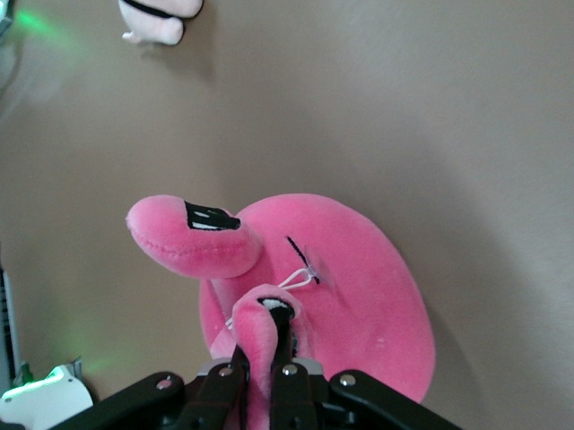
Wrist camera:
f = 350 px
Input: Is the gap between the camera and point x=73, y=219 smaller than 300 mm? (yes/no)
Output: No.
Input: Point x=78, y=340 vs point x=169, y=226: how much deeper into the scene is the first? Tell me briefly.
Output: 417 mm farther.
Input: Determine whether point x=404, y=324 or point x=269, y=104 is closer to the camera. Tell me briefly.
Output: Looks like point x=404, y=324.
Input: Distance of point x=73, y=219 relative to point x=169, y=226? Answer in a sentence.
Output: My estimate is 570 mm.
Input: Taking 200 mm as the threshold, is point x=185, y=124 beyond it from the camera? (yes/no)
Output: Yes.
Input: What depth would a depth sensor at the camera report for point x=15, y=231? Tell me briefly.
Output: Approximately 728 mm.
